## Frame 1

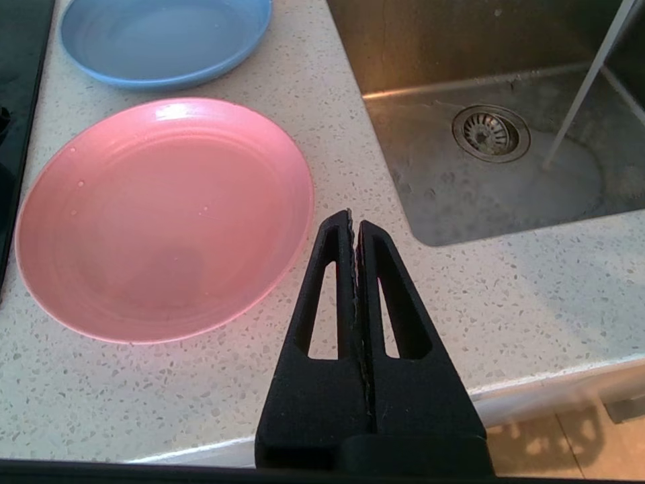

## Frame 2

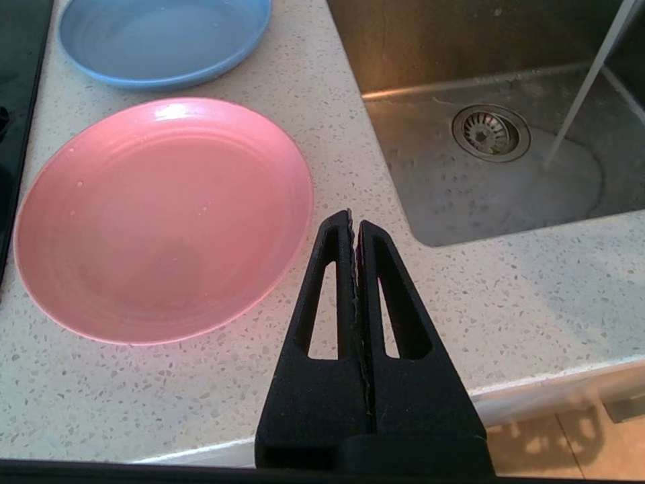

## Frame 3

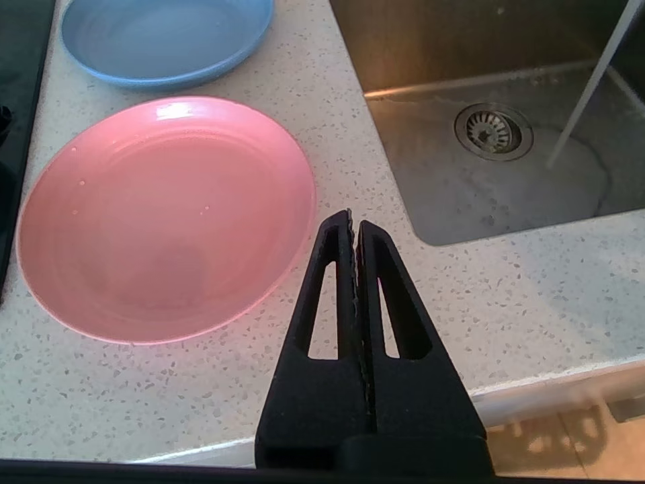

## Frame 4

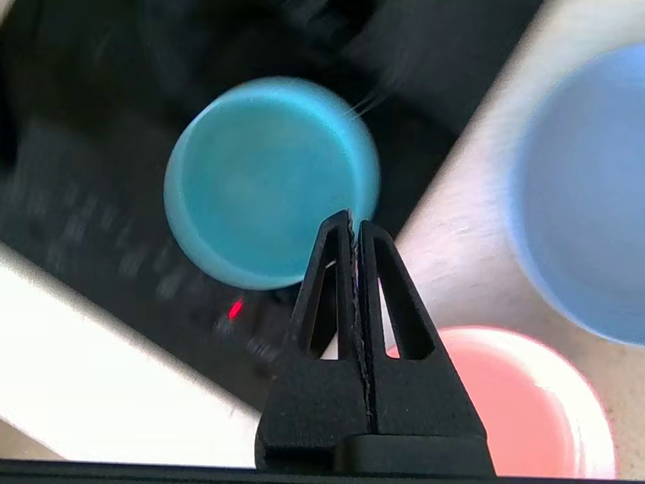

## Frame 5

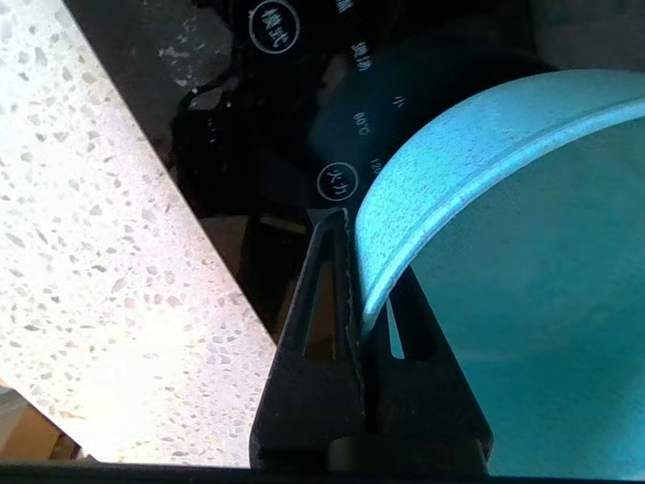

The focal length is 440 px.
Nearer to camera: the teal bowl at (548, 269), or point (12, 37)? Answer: Point (12, 37).
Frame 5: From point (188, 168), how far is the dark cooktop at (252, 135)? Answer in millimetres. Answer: Approx. 21 millimeters.
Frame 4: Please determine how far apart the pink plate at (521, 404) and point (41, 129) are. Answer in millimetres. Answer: Approx. 378 millimeters.
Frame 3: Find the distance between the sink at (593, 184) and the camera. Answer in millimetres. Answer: Approx. 632 millimeters.
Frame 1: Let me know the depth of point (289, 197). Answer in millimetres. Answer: Approx. 312 millimeters.
